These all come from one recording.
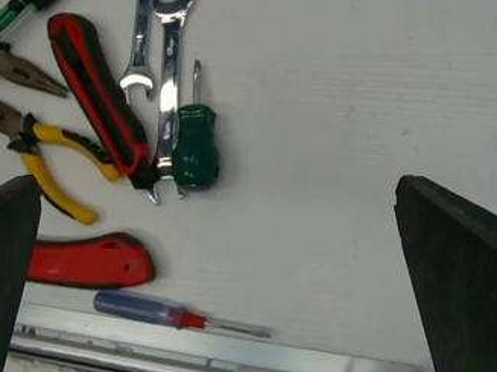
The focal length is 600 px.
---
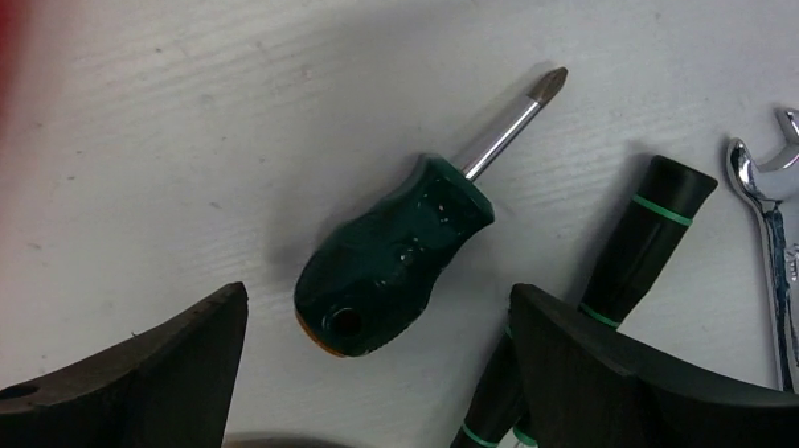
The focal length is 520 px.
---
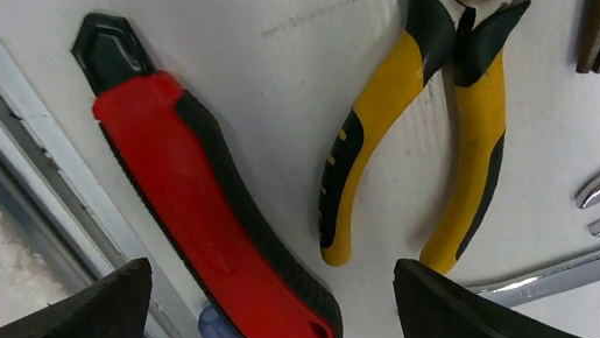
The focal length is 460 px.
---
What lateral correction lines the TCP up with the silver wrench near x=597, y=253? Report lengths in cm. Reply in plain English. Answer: About 13.2 cm to the right, I think.
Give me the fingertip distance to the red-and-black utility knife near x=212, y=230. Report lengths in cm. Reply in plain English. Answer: Distance is 2.3 cm.
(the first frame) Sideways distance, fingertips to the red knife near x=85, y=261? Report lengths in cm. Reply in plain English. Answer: Close to 9.4 cm to the left.
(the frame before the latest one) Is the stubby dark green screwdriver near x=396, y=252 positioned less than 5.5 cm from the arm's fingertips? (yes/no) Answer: Yes
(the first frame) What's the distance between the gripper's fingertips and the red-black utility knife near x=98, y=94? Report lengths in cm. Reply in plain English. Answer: That's about 31.2 cm.
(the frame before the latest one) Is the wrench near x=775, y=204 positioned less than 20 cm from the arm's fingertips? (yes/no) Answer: Yes
